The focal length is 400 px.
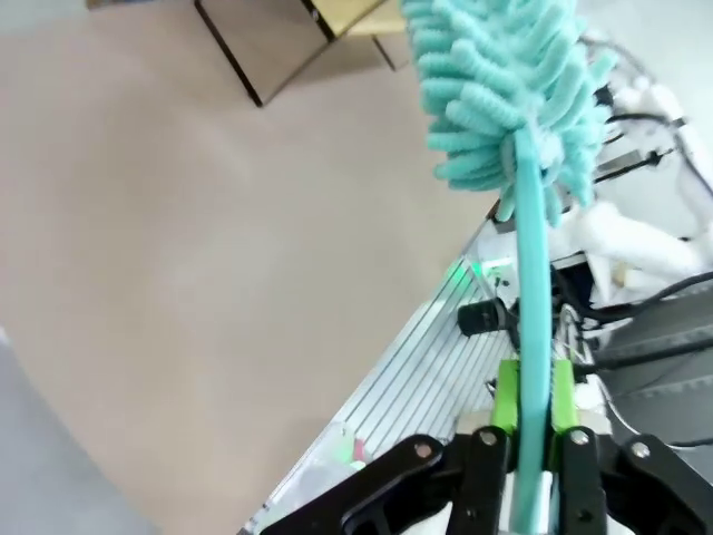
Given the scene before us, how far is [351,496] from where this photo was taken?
86 millimetres

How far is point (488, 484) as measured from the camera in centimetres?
8.7

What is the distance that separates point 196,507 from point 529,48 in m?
0.431

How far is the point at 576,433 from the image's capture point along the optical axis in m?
0.095

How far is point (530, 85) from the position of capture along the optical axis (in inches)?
5.22

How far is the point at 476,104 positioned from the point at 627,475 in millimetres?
128

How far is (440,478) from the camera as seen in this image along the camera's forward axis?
0.315ft

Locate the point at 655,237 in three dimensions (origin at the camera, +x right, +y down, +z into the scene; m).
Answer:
(0.837, -0.144, 0.942)

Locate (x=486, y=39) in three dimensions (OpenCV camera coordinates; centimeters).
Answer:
(4.8, -9.8, 13.3)

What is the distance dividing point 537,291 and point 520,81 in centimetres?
8.1

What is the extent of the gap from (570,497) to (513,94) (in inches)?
5.30

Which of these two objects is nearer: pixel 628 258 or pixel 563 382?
pixel 563 382

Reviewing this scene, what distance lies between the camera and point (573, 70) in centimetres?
12.4

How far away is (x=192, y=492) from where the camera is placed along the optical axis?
32.9cm

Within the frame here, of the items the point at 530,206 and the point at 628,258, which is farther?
the point at 628,258

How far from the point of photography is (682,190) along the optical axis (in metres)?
0.968

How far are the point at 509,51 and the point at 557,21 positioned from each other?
26 mm

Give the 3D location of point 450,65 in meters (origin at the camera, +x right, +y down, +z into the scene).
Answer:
(0.033, -0.086, 0.137)

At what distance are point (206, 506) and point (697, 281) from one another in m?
1.307

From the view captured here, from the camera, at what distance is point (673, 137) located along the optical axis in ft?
3.132
